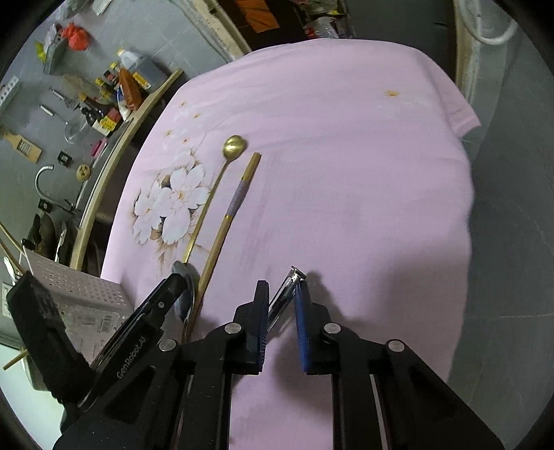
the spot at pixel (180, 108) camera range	30.5 centimetres
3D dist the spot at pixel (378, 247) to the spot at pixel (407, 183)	5.3 centimetres
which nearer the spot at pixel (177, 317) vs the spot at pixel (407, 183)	the spot at pixel (407, 183)
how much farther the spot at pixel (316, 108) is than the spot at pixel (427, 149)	5.8 centimetres
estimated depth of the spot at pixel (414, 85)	15.0 centimetres
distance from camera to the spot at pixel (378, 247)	12.4 centimetres
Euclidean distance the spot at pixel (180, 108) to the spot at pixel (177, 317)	34.1 centimetres
